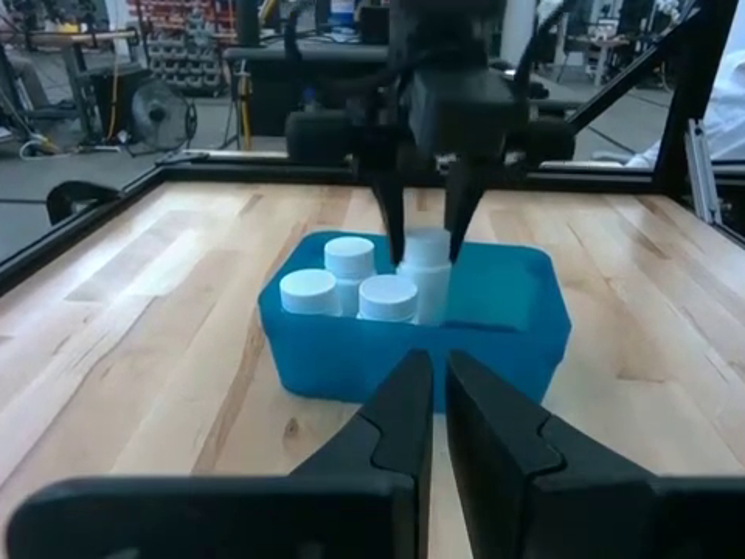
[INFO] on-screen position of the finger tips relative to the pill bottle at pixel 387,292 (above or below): Below
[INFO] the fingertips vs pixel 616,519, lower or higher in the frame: Higher
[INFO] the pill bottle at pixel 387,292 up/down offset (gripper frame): Down by 0.057 meters
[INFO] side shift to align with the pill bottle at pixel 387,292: Left by 0.015 meters
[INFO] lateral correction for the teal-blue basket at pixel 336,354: Left
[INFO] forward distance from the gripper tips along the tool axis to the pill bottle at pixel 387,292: 0.200 meters
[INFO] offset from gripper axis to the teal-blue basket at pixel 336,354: Left by 0.047 meters, down by 0.094 meters
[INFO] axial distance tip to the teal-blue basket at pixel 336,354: 0.187 meters
